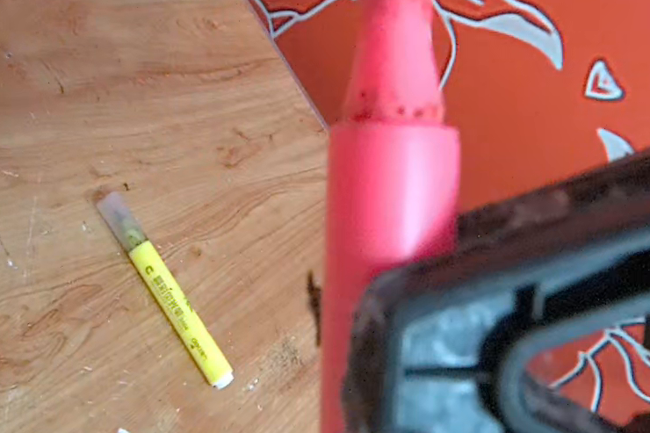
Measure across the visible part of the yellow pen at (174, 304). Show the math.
Actual span: about 13.4 cm
Edges: (105, 197), (226, 385)
Span in pixels = sqrt((226 - 105)^2 + (385 - 197)^2) = 224 px
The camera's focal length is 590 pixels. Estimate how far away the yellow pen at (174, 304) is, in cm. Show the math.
Distance = focal length * actual span / span in pixels = 590 * 13.4 / 224 = 35.3 cm
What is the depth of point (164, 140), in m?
0.453
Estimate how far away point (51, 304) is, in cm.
32.3
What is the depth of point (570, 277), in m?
0.061
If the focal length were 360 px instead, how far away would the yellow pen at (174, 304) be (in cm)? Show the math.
Distance = focal length * actual span / span in pixels = 360 * 13.4 / 224 = 21.5 cm
